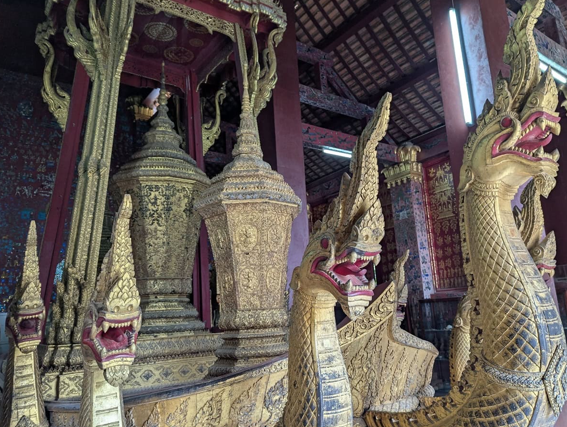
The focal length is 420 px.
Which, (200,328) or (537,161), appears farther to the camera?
(200,328)

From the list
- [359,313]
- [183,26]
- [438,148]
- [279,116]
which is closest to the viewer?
[359,313]

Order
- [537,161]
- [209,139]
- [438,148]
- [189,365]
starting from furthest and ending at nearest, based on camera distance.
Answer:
[438,148] → [209,139] → [189,365] → [537,161]

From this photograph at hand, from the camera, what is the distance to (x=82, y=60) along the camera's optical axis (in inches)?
99.4

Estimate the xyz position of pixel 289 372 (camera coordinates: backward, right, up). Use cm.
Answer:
(-138, 2, -53)

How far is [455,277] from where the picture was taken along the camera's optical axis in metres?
6.58

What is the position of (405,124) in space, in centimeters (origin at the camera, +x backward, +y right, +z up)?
(-710, 208, 150)

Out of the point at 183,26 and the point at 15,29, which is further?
the point at 15,29

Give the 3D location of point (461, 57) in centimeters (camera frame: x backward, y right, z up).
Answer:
(-299, 127, 112)

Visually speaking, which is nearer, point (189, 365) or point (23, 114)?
point (189, 365)

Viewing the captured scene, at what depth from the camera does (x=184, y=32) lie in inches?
124

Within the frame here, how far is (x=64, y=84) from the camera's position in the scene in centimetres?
418

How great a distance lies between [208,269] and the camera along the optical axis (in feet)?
10.4

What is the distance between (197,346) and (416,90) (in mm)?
5330

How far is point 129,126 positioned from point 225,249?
108 inches

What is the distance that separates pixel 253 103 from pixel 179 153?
0.65 meters

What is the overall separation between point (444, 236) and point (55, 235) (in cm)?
598

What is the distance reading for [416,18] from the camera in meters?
5.64

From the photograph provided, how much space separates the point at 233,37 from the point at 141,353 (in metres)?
2.16

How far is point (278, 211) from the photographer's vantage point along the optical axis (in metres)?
2.31

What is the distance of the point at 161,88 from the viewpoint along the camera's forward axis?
3249mm

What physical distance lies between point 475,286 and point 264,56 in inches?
87.2

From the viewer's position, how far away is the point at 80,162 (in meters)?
2.35
